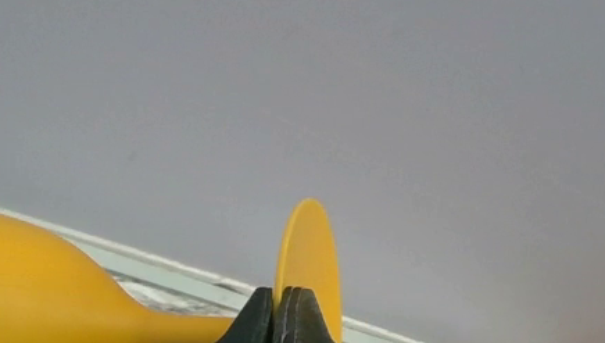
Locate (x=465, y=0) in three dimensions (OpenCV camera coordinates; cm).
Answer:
(10.9, -11.3, 41.0)

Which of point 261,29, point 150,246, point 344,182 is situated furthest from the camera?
point 150,246

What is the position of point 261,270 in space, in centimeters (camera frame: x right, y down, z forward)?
(-4.5, 10.9, 65.9)

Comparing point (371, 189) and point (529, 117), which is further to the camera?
point (371, 189)

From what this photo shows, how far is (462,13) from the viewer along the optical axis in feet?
1.364

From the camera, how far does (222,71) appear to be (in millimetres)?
467

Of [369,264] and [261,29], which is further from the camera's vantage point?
[369,264]

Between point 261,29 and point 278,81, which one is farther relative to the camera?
point 278,81

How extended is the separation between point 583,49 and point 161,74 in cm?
31.0

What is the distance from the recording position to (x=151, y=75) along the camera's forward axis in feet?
1.557

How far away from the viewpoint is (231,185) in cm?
55.8

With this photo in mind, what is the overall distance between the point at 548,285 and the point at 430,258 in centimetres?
14.2

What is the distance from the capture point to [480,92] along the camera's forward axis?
46.3cm

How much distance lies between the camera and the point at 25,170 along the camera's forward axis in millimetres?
561

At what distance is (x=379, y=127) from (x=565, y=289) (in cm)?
31.9

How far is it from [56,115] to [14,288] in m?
0.404

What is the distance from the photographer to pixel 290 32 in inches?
17.26

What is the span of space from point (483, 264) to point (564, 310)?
139 millimetres

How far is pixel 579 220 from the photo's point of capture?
1.836ft

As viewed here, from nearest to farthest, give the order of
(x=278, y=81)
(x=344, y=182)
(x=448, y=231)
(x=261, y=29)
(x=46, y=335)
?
(x=46, y=335), (x=261, y=29), (x=278, y=81), (x=344, y=182), (x=448, y=231)

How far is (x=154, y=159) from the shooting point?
0.541m

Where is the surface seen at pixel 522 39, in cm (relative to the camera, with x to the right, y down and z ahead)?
(15.4, -9.2, 42.7)

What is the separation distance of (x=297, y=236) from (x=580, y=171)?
42.1 centimetres
